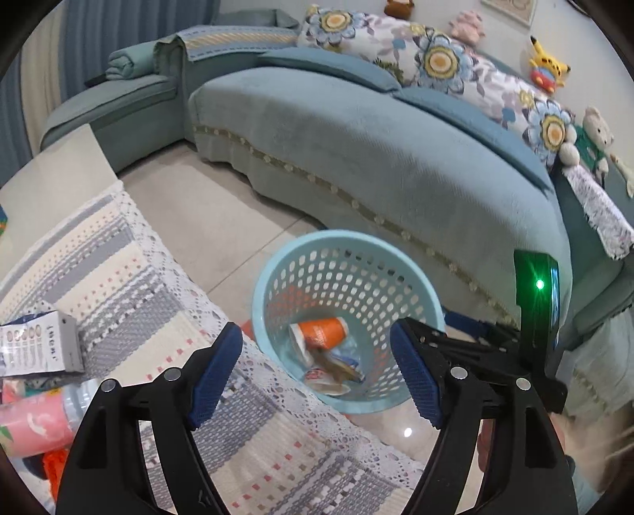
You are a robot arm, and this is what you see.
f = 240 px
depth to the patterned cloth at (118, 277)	20 cm
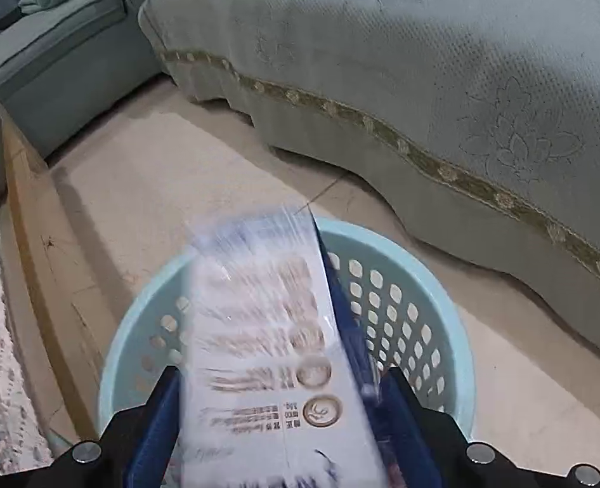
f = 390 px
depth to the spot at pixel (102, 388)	26 cm
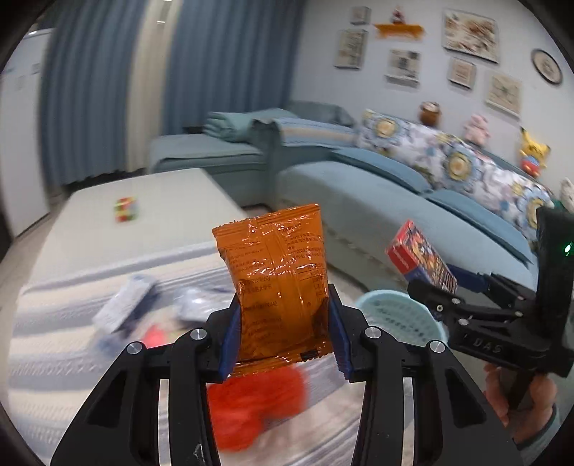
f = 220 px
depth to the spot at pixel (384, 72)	132 cm
